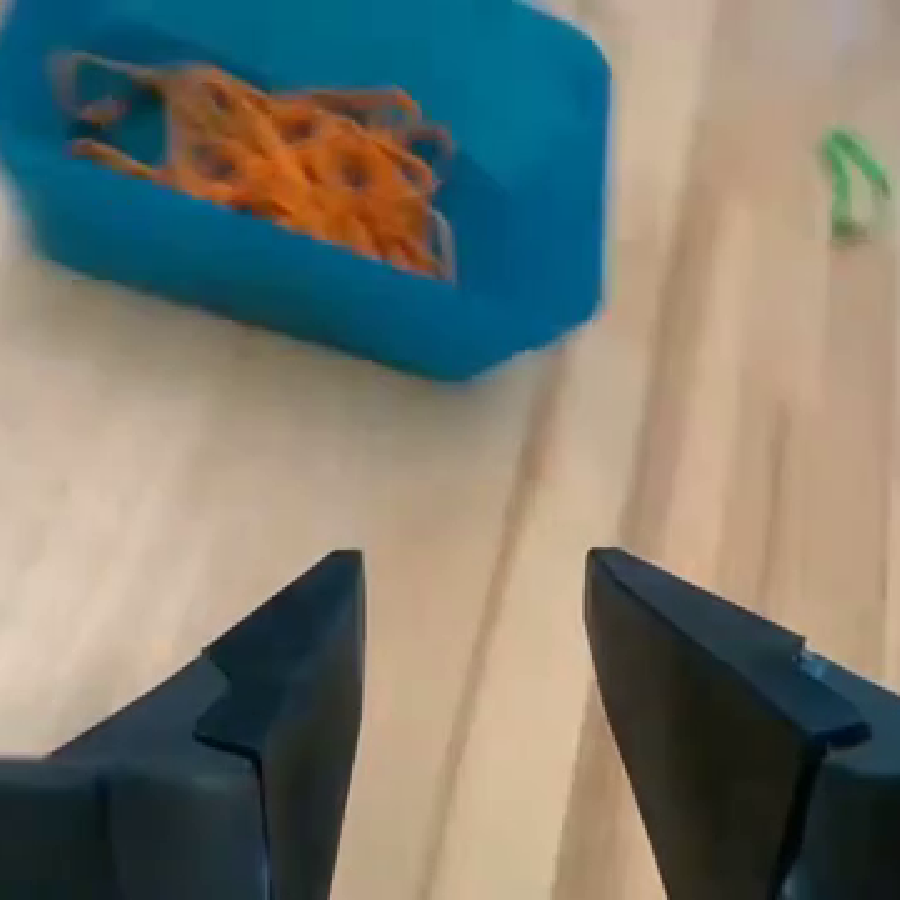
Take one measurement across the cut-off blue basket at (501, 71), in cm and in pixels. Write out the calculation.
Actual size ~ 18.3 cm
Edges: (13, 190), (603, 190)
Size in the image = 603 - 13 = 590 px
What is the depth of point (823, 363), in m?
0.386
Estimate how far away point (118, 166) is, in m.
0.271
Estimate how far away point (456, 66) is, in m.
0.306
